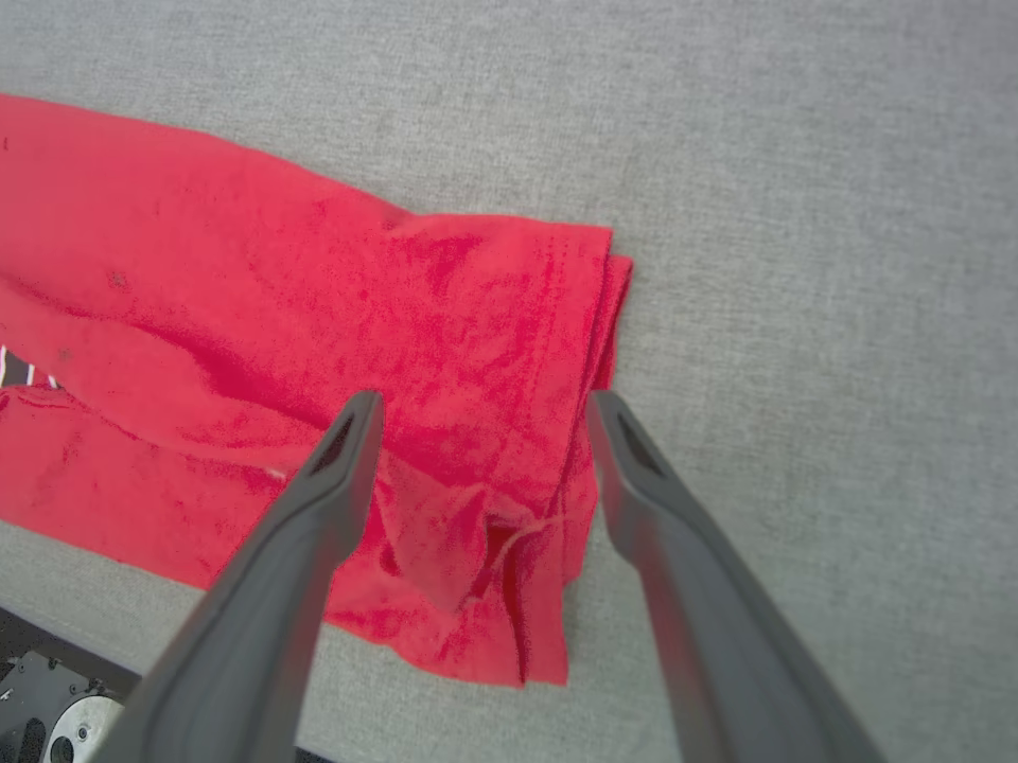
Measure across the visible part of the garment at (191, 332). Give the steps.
True size: about 14.4 cm
Edge pixels: (137, 565), (236, 146)
Size in pixels = sqrt((236 - 137)^2 + (565 - 146)^2) = 431 px
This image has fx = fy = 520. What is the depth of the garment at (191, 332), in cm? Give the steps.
Distance = focal length * true size / size in pixels = 520 * 14.4 / 431 = 17.4 cm
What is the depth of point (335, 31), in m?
0.187
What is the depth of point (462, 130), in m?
0.168
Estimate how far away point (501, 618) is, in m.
0.141
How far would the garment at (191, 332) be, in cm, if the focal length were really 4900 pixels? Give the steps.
Distance = focal length * true size / size in pixels = 4900 * 14.4 / 431 = 163.7 cm
